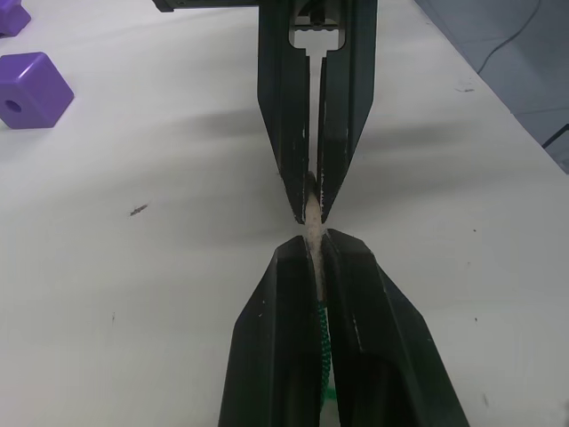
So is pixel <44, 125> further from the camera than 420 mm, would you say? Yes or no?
No.
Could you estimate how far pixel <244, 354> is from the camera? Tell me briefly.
61 mm.
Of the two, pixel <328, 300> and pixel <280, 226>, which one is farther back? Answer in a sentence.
Pixel <280, 226> is further.
